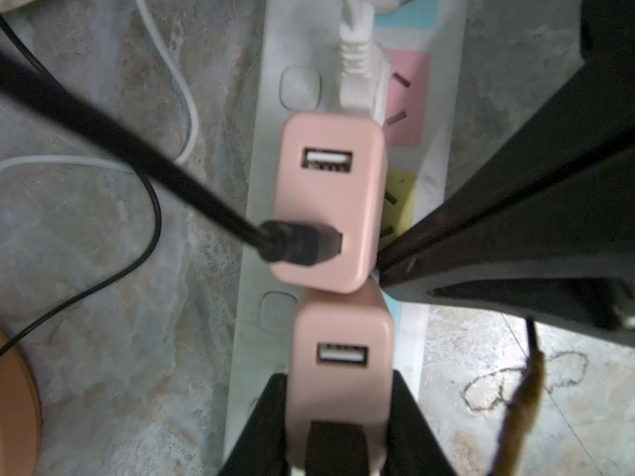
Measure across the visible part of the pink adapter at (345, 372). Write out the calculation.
Actual span ≈ 2.4 cm
Edges: (289, 368), (392, 377)
Span in pixels = √((392 - 289)² + (377 - 368)²) = 103 px
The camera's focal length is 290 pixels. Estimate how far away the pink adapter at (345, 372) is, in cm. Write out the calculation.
Distance from the camera = focal length · actual span / span in pixels = 290 · 2.4 / 103 = 6.8 cm
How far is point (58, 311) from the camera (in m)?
0.155
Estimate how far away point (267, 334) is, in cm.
11.8
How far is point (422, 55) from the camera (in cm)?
10.3
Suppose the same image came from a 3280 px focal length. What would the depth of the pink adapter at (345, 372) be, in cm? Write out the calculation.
Distance from the camera = focal length · actual span / span in pixels = 3280 · 2.4 / 103 = 76.4 cm
